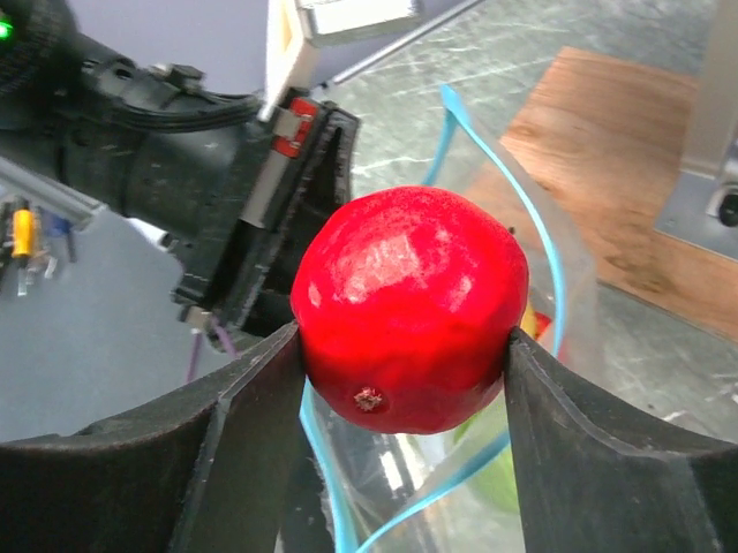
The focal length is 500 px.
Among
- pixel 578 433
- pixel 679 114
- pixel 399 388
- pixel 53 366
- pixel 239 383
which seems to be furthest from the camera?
pixel 53 366

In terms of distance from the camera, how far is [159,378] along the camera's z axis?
55.9cm

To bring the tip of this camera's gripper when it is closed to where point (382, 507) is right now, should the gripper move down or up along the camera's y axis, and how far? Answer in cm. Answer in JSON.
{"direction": "down", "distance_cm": 17.4}

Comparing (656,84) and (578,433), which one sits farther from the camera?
(656,84)

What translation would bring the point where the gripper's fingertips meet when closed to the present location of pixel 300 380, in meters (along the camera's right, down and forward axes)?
(-0.029, 0.011, -0.009)

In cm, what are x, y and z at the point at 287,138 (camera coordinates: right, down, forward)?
(-2.8, -4.9, 18.0)

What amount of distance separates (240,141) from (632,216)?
0.35m

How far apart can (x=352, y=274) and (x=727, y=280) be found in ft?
1.20

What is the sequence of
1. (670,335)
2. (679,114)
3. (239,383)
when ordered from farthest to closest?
1. (679,114)
2. (670,335)
3. (239,383)

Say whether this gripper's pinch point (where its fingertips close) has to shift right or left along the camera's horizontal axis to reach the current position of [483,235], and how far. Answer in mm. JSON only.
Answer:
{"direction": "right", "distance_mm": 20}

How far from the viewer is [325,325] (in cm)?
13.2

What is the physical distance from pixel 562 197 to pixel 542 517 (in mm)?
393

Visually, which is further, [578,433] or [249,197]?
[249,197]

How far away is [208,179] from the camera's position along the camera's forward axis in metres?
0.19

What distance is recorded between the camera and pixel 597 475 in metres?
0.07

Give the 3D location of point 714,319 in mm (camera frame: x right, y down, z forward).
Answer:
(265, 33, 356)

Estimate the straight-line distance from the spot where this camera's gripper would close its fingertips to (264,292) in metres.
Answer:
0.09

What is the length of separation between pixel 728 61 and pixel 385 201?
27.7cm

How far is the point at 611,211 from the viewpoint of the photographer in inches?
16.50

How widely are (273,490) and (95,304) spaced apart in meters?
0.61

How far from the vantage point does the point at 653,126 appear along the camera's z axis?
0.43 metres

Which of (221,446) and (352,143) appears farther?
(352,143)

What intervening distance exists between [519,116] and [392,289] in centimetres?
43.0

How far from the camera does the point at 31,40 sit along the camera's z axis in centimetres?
16.4

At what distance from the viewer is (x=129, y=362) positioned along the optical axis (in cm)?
58.5

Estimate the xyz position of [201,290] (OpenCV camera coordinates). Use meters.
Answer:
(-0.062, 0.005, 0.195)

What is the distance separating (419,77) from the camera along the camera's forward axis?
23.18 inches
